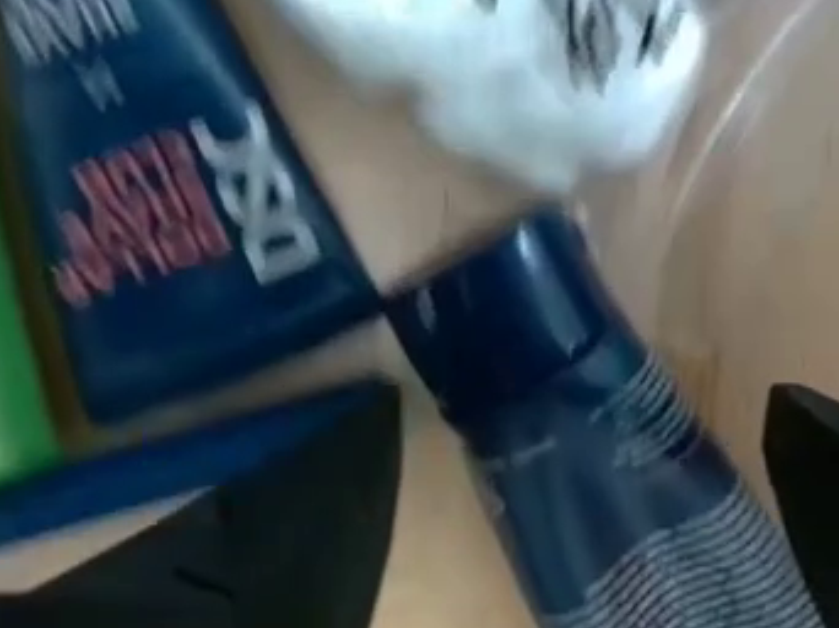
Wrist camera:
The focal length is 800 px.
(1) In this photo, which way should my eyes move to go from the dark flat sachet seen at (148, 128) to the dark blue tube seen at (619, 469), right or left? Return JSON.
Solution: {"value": "right"}
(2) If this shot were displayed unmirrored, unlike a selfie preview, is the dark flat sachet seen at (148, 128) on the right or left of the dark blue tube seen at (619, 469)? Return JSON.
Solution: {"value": "left"}
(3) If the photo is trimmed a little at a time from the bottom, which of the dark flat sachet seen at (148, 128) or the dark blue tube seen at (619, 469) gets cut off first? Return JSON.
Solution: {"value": "the dark blue tube"}
